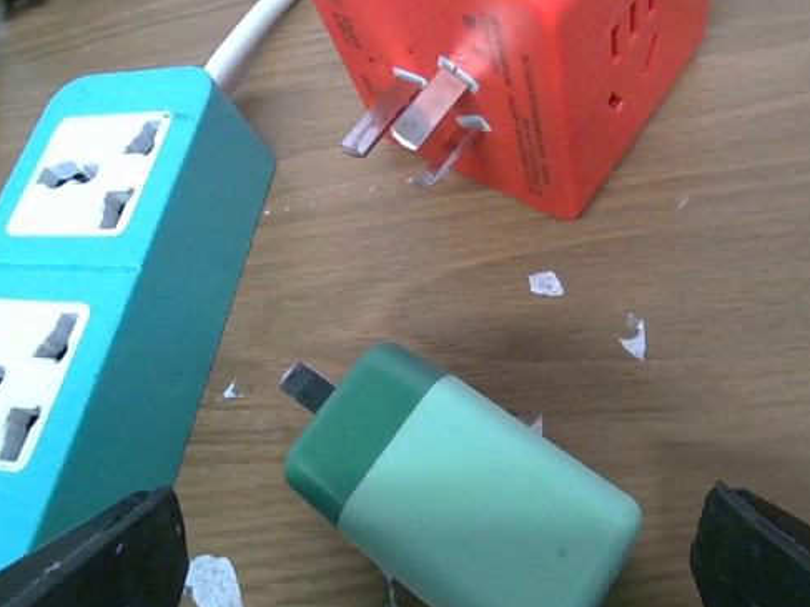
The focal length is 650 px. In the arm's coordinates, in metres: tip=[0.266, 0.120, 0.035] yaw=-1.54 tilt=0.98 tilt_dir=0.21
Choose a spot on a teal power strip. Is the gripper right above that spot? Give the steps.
Teal power strip: at (60, 370)
Where the gripper would land: (441, 530)
Error right in the image ≈ -0.074 m
Error up in the image ≈ 0.031 m
Image right, in the arm's axes = (cos(yaw), sin(yaw)) = (cos(-1.54), sin(-1.54)) = (0.031, -1.000)
Image up, in the arm's axes = (-sin(yaw), cos(yaw)) = (1.000, 0.031)
Move = error right × image right + error up × image up = -0.074 × (0.031, -1.000) + 0.031 × (1.000, 0.031) = (0.029, 0.075) m
Target = tip + move = (0.266, 0.120) + (0.029, 0.075) = (0.295, 0.195) m
Distance to move = √(0.029² + 0.075²) = 0.080 m
Lined up (within 0.02 m)? 0.080 ≥ 0.02, so no
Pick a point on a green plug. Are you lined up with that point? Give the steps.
Green plug: at (496, 528)
Where the gripper would land: (441, 530)
Error right in the image ≈ 0.010 m
Error up in the image ≈ -0.002 m
Image right, in the arm's axes = (cos(yaw), sin(yaw)) = (cos(-1.54), sin(-1.54)) = (0.031, -1.000)
Image up, in the arm's axes = (-sin(yaw), cos(yaw)) = (1.000, 0.031)
Move = error right × image right + error up × image up = 0.010 × (0.031, -1.000) + (-0.002) × (1.000, 0.031) = (-0.002, -0.010) m
Target = tip + move = (0.266, 0.120) + (-0.002, -0.010) = (0.264, 0.110) m
Distance to move = √((-0.002)² + (-0.010)²) = 0.010 m
Lined up (within 0.02 m)? 0.010 < 0.02, so yes
